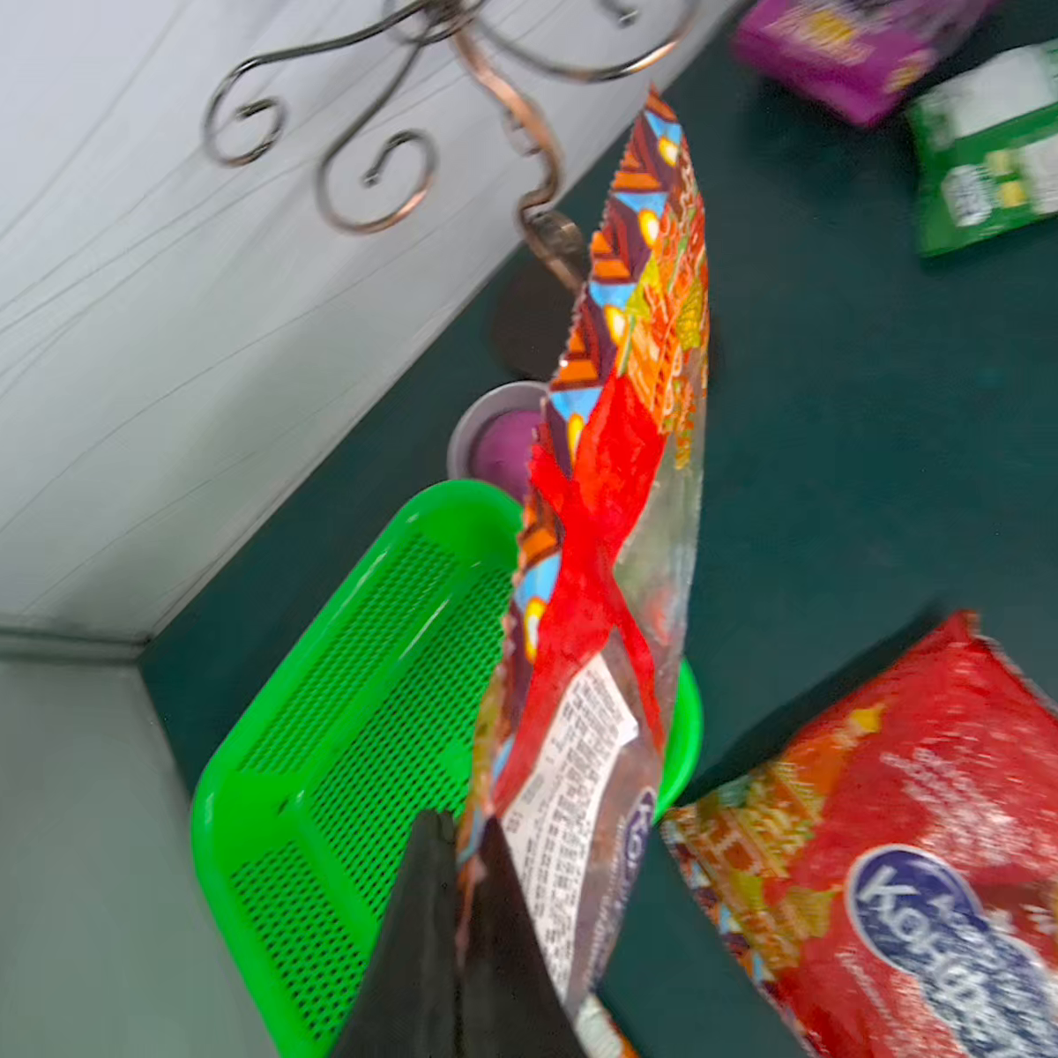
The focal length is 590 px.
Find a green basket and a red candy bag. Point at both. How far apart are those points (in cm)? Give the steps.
Green basket: at (347, 747), depth ≈ 54.3 cm
Red candy bag: at (953, 887), depth ≈ 32.8 cm
Gap across the image ≈ 37.7 cm
Depth gap = 54.3 − 32.8 = 21.5 cm
Total distance = √(gap across the image² + depth gap²) = √(37.7² + 21.5²) = 43.4 cm
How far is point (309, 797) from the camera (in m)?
0.548
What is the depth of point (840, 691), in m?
0.409
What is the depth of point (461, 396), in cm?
58.4
